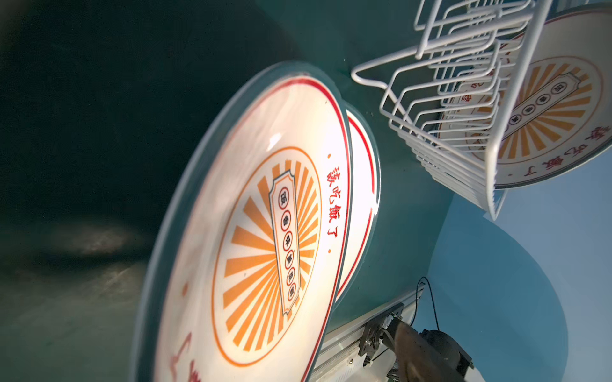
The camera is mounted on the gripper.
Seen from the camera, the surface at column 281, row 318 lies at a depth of 0.169 m.
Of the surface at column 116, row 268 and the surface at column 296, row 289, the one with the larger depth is the surface at column 296, row 289.
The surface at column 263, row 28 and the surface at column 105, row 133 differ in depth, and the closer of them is the surface at column 105, row 133.
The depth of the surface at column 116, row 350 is 0.123 m.
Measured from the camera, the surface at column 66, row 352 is 0.108 m away.
